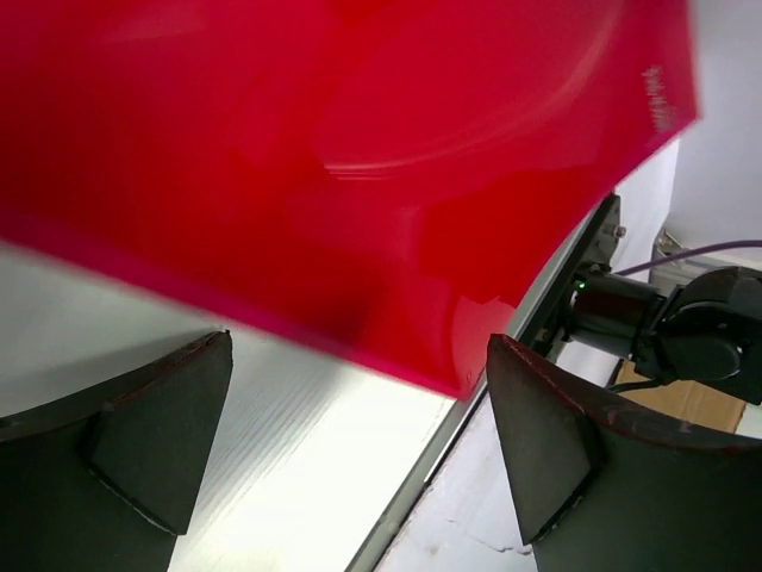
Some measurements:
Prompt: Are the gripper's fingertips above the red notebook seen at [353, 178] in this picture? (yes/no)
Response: no

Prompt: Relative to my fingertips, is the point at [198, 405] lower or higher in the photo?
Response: lower

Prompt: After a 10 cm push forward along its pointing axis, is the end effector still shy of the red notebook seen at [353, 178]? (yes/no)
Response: no

